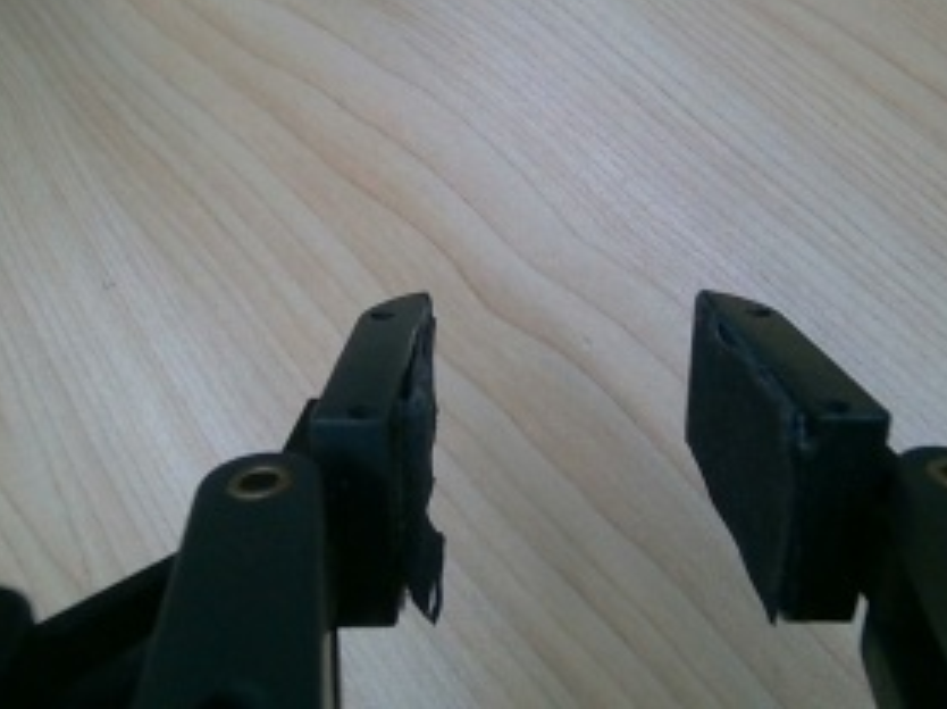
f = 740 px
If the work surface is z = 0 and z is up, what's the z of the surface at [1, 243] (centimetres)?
0.0 cm.

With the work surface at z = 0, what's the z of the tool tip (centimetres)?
5.5 cm.

